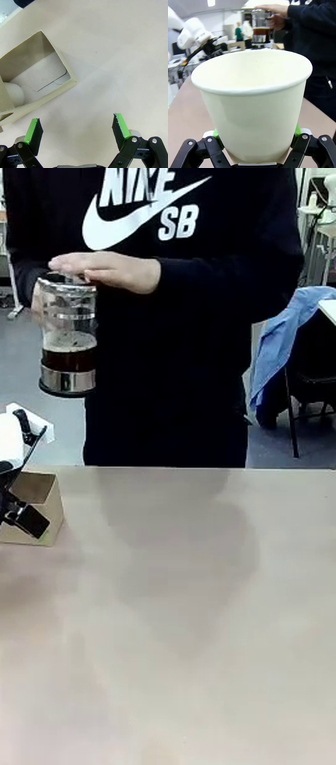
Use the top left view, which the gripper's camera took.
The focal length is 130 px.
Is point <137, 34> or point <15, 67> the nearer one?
point <15, 67>
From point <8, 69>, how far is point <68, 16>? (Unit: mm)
172
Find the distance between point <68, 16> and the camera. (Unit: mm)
260
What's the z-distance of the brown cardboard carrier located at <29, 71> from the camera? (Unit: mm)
254
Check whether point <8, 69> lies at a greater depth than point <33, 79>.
no
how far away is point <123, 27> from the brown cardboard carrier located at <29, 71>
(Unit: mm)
225
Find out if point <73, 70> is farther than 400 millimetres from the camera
no
